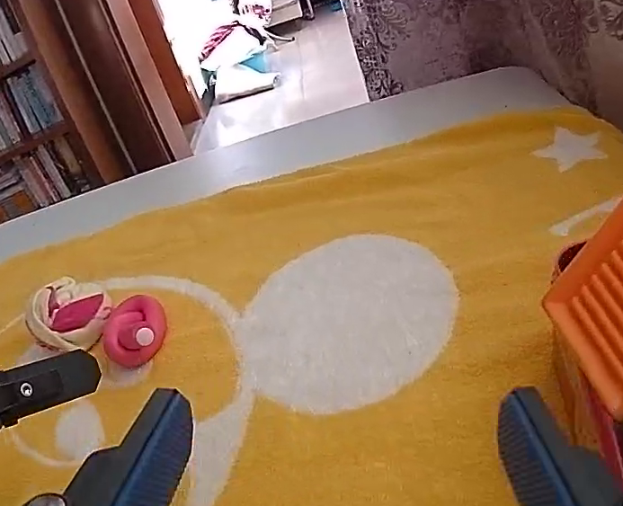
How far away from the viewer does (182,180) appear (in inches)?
23.92

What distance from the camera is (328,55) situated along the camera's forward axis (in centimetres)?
341.7

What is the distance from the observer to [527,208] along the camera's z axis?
354 millimetres

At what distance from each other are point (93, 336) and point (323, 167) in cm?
25.5

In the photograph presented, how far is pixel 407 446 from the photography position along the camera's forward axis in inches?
9.33

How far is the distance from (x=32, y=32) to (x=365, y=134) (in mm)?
1329

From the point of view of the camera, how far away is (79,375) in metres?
0.21

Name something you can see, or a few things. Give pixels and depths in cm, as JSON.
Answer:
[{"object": "cloth", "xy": [67, 315], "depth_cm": 36.6}]

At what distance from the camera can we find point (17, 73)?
1490mm

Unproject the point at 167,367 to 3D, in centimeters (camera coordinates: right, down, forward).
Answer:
(-9.2, 7.3, 34.0)

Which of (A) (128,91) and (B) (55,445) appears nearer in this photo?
(B) (55,445)

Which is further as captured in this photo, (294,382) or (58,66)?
(58,66)

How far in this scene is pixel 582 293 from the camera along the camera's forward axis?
16.5cm

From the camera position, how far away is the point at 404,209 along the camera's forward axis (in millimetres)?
402

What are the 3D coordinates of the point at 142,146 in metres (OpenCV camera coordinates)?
(-0.585, -0.367, 1.822)

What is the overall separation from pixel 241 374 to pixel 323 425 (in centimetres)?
6.9

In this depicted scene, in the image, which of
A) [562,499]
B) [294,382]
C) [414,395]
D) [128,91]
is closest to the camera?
[562,499]

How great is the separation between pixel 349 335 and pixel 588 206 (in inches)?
7.12
